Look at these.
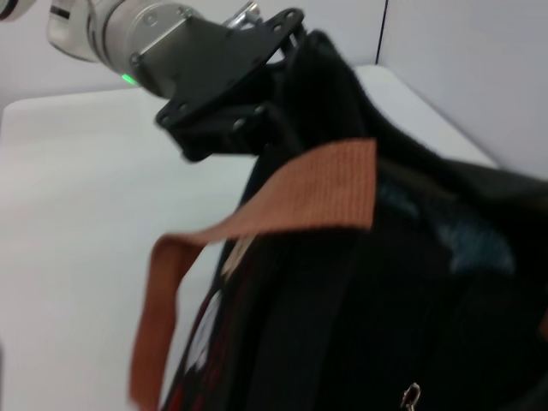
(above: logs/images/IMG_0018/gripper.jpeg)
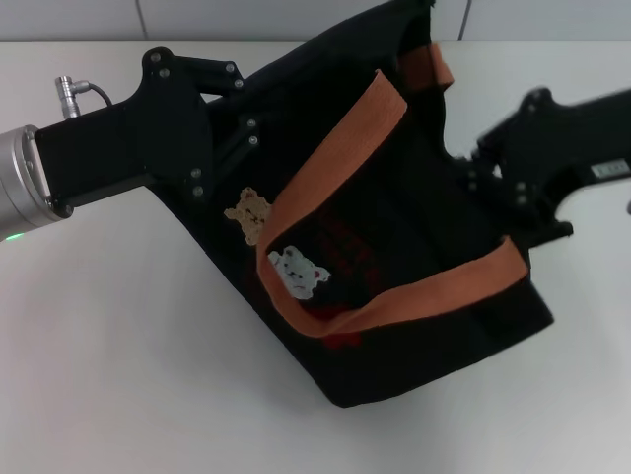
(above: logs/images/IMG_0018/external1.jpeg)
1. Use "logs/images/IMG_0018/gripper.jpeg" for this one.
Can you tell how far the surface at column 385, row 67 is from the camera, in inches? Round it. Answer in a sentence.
The distance from the camera to the surface at column 385, row 67 is 35 inches.
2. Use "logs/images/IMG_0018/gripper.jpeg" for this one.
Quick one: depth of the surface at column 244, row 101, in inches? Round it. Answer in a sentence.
In camera coordinates, the surface at column 244, row 101 has a depth of 8 inches.
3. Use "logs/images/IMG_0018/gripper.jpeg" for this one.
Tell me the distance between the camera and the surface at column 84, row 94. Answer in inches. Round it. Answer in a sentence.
The surface at column 84, row 94 sits 30 inches from the camera.
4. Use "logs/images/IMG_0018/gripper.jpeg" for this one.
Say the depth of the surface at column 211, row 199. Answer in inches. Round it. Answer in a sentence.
The picture puts the surface at column 211, row 199 at a depth of 23 inches.
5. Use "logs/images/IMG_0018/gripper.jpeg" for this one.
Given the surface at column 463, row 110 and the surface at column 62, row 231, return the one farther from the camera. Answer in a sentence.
Of the surface at column 463, row 110 and the surface at column 62, row 231, the one farther from the camera is the surface at column 463, row 110.
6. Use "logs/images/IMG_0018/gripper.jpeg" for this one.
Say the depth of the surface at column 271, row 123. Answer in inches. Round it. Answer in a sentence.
The depth of the surface at column 271, row 123 is 7 inches.
